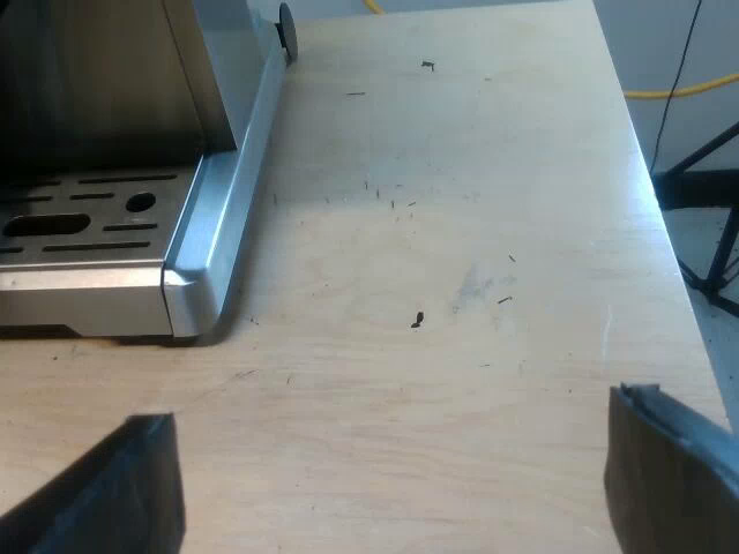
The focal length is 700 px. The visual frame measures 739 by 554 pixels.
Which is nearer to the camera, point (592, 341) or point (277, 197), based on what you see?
point (592, 341)

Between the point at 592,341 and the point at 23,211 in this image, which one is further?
the point at 23,211

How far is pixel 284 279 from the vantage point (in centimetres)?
47.2

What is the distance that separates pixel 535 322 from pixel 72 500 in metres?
0.374

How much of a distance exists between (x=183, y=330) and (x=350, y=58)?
350mm

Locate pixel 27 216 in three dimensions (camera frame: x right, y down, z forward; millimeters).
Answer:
(-223, -47, 451)

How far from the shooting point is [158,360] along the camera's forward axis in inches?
17.10

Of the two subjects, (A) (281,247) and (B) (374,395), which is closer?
(B) (374,395)

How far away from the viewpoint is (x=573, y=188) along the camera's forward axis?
20.01 inches

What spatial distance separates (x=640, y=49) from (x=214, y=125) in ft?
2.830

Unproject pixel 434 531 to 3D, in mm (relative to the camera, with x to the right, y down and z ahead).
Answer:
(27, 118, 345)

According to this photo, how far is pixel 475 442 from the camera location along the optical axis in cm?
37.6

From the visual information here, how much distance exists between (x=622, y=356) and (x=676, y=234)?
1264 mm

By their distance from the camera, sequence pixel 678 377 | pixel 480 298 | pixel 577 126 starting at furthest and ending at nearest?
pixel 577 126 > pixel 480 298 > pixel 678 377

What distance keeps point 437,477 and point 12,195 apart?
33.1 centimetres

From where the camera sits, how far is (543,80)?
606 mm

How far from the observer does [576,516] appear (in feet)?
1.128

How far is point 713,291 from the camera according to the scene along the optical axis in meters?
1.383

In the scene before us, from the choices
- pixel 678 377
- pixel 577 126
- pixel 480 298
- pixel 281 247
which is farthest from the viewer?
pixel 577 126

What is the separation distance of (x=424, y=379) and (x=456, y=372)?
0.019 meters

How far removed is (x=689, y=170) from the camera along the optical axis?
1524mm

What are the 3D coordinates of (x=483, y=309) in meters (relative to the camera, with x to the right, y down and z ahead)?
(0.064, 0.012, 0.439)

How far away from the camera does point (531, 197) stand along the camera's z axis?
505mm
